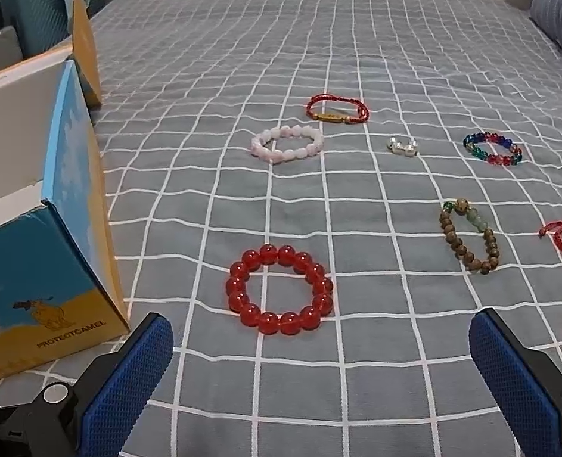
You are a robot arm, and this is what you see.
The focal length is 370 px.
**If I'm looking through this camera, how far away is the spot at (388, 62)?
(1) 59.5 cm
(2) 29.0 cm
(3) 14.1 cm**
(1) 59.5 cm

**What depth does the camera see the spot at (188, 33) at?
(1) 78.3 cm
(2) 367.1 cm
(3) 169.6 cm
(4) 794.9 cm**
(1) 78.3 cm

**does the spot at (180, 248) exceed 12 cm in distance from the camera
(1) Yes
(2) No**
(1) Yes

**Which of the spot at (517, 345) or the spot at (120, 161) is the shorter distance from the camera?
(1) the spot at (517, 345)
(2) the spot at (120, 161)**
(1) the spot at (517, 345)

